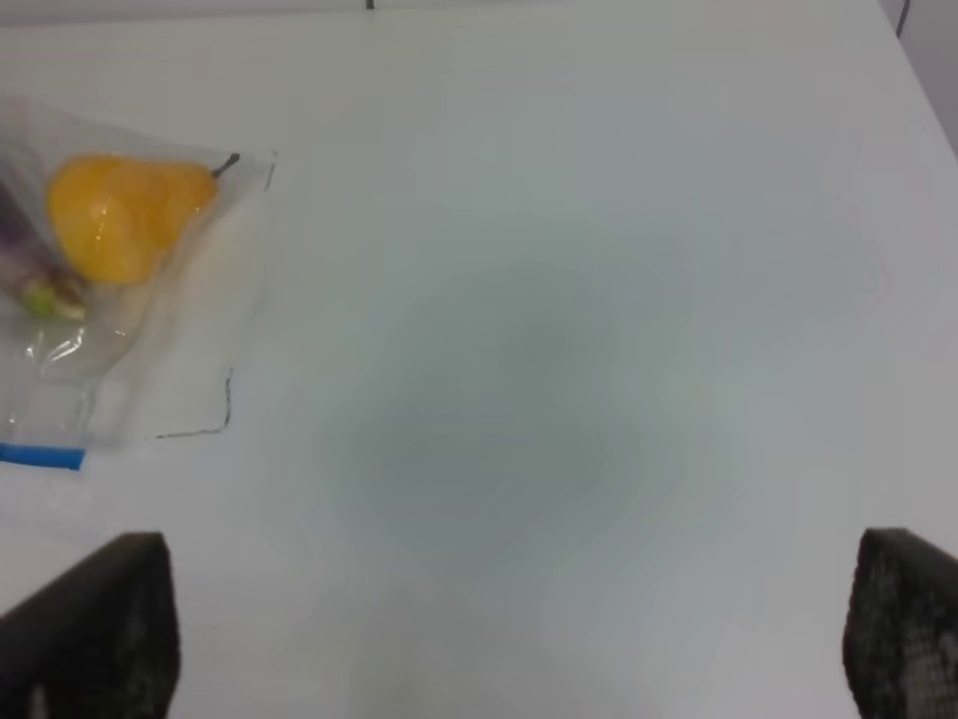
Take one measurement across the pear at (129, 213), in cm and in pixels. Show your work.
True size ≈ 7.2 cm
Edge pixels: (123, 285), (134, 159)
Size in pixels = √((134 − 123)² + (285 − 159)²) = 126 px
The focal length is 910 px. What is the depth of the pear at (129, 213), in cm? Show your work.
Distance = focal length × true size ÷ size in pixels = 910 × 7.2 ÷ 126 = 52.0 cm
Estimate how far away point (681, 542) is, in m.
0.414
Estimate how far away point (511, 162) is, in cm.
58.9
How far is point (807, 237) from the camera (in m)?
0.537
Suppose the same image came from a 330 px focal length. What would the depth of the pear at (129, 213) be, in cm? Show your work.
Distance = focal length × true size ÷ size in pixels = 330 × 7.2 ÷ 126 = 18.9 cm
